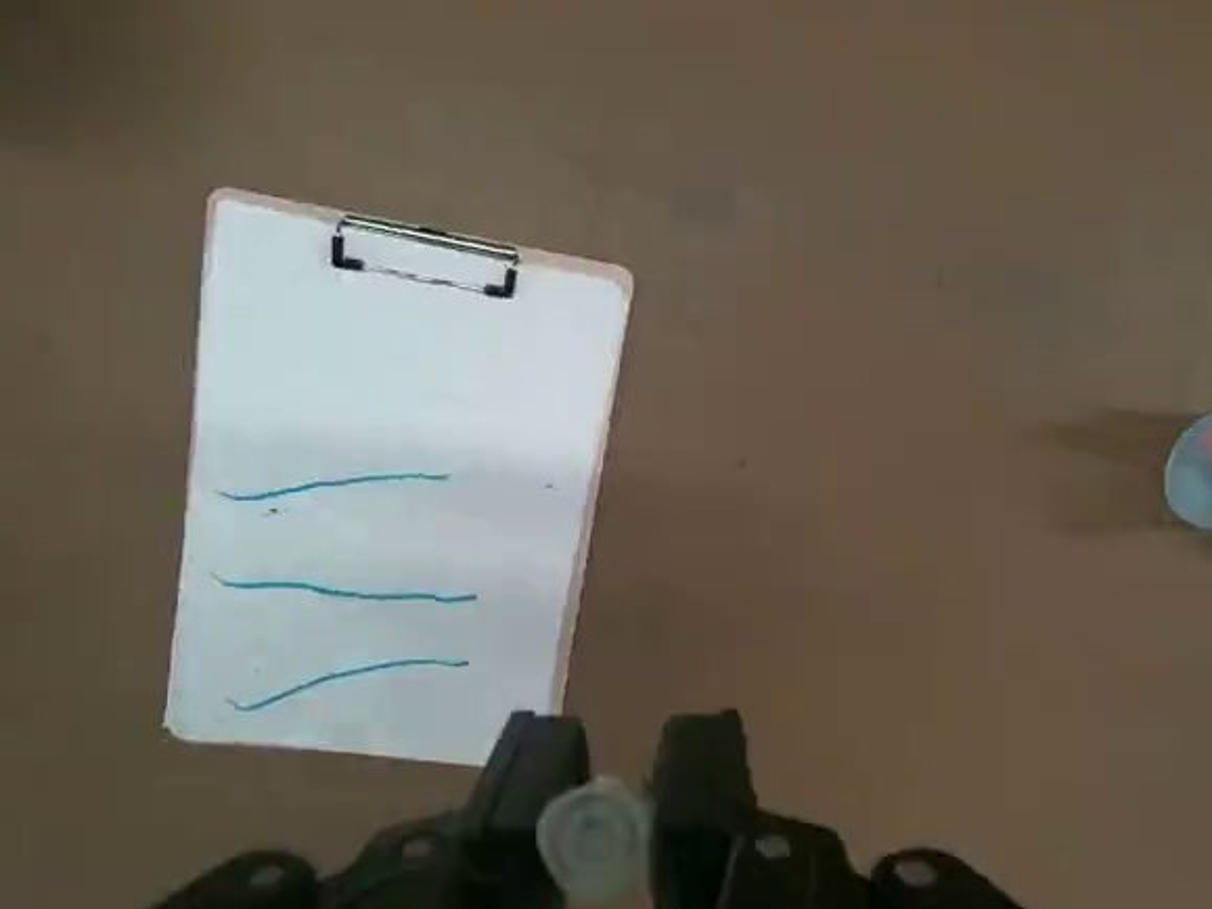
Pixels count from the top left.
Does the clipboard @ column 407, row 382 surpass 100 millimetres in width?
yes
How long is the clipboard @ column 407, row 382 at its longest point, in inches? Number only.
12.1
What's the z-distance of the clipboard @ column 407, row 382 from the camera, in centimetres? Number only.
44.4
